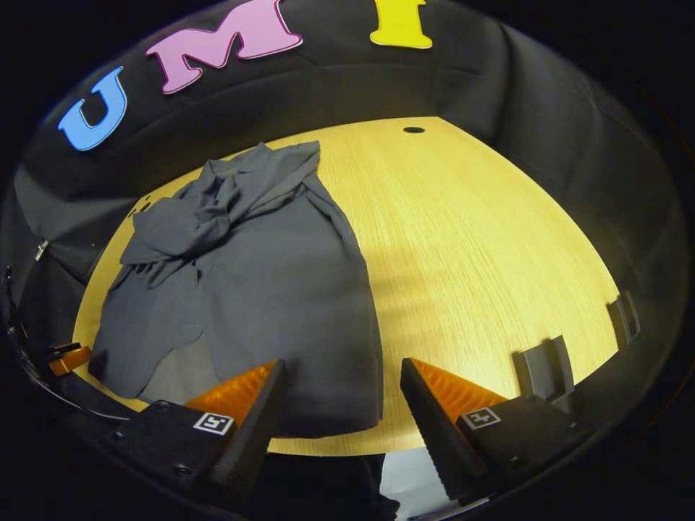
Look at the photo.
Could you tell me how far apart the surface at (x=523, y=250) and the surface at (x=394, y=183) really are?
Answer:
218 millimeters.
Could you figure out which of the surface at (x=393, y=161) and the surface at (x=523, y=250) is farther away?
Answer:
The surface at (x=393, y=161).
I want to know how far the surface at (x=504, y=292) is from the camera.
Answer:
195 millimeters.
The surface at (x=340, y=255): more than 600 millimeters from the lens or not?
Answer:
No.
